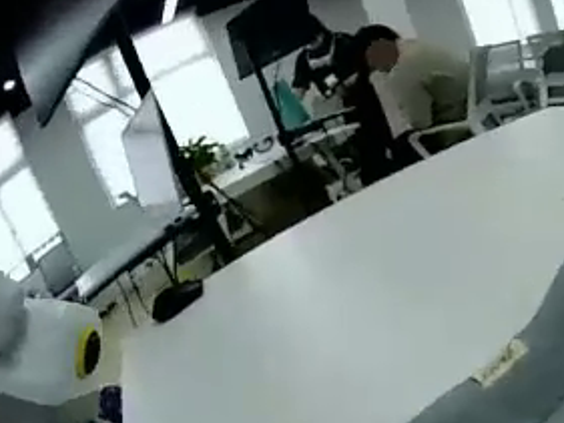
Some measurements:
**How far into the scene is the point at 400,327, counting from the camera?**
1.1 ft, roughly.

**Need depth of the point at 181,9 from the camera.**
Around 13.3 ft.

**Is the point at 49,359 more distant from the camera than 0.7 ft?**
no

